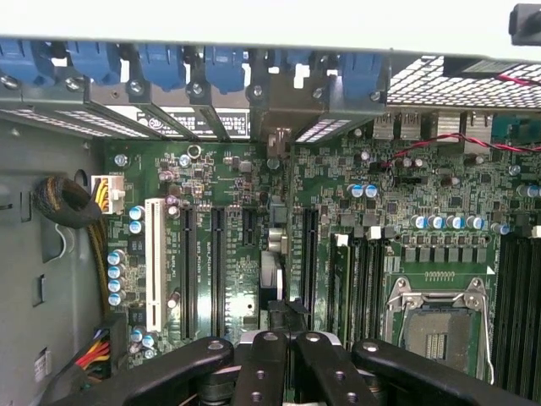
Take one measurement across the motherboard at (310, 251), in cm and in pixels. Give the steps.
Physical span ≈ 27.4 cm
Endpoints: (109, 243), (500, 259)
Span in the image = √((500 − 109)² + (259 − 243)²) = 391 px
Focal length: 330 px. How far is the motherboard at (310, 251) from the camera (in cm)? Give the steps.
Distance from the camera = focal length × physical span / span in the image = 330 × 27.4 / 391 = 23.1 cm
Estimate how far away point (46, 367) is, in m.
0.17
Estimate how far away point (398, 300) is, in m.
0.23
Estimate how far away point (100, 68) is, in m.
0.10
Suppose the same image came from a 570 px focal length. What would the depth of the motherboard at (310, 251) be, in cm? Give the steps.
Distance from the camera = focal length × physical span / span in the image = 570 × 27.4 / 391 = 39.9 cm
